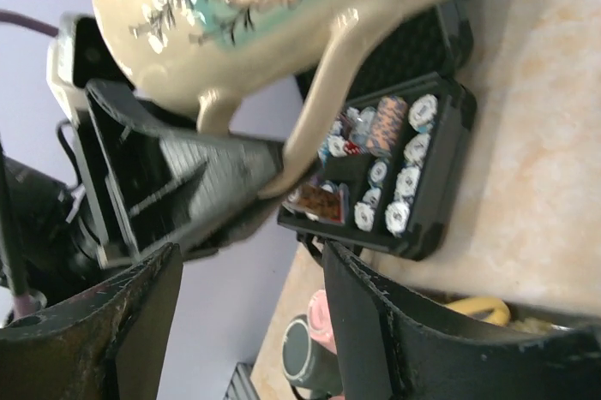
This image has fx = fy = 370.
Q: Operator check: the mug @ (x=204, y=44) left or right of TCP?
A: Left, as far as I can tell.
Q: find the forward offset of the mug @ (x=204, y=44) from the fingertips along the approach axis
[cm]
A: 4.9 cm along the approach axis.
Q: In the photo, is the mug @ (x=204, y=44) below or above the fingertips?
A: The mug @ (x=204, y=44) appears above the fingertips in the photo.
